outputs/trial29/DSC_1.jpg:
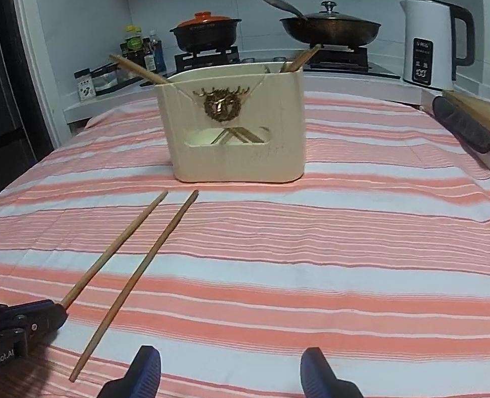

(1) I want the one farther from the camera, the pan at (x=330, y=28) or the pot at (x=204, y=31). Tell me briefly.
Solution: It would be the pot.
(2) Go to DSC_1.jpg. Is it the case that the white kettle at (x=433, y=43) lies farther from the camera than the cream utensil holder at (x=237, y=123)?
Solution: yep
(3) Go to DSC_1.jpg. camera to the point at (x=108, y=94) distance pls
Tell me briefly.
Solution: Estimated at 91.8 centimetres.
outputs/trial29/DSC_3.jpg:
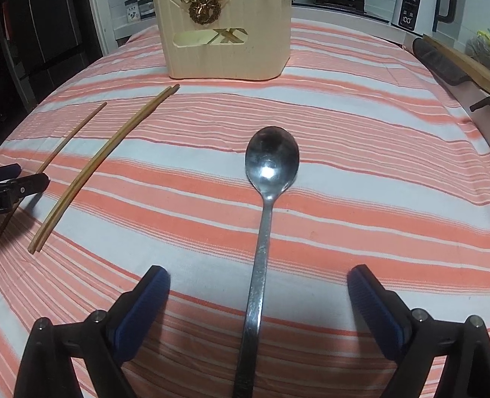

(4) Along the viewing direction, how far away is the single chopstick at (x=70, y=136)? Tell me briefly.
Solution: 21.9 centimetres or so.
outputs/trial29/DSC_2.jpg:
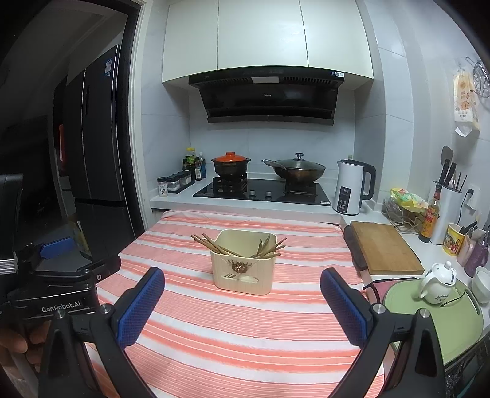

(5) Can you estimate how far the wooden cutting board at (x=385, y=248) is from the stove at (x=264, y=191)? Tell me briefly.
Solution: The distance is about 73.9 centimetres.
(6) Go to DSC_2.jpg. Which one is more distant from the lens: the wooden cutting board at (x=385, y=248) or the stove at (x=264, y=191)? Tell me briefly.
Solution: The stove lies farther out.
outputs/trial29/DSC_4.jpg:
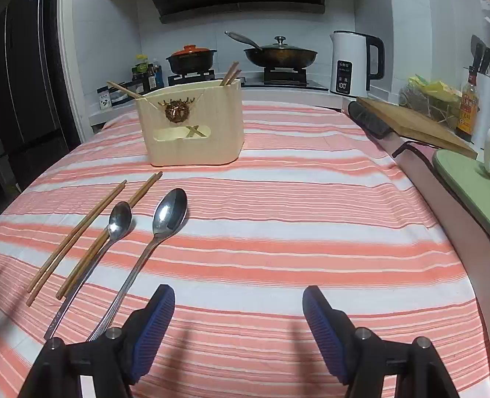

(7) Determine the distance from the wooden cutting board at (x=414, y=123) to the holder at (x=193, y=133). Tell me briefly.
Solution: approx 42.3 centimetres
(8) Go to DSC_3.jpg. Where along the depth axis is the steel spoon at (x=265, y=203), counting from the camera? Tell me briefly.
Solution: 13.9 centimetres.
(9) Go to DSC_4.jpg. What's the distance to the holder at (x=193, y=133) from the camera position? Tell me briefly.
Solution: 33.0 centimetres, roughly.
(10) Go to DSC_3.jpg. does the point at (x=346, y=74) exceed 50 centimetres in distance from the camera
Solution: nope
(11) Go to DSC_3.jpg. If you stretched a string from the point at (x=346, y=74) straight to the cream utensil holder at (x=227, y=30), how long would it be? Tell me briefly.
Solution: Close to 16.3 centimetres.
